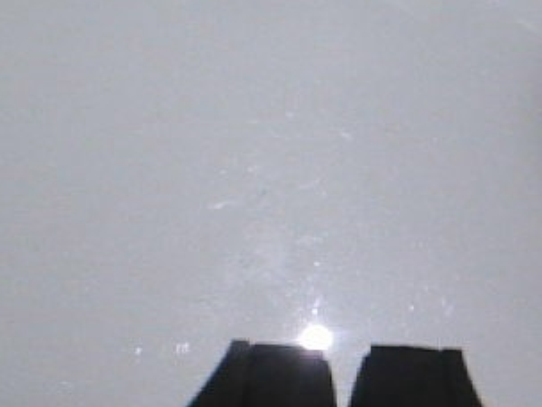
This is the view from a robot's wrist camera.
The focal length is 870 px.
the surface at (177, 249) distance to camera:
43.4 centimeters
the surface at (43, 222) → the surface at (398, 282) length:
18.1 centimeters
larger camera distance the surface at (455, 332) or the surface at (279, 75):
The surface at (279, 75)
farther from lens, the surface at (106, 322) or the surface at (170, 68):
The surface at (170, 68)
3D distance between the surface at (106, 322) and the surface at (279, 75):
18.3 centimeters
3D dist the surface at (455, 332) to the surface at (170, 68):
23.6 centimeters
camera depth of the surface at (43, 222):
45.1 centimeters
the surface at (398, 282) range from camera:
41.3 centimeters
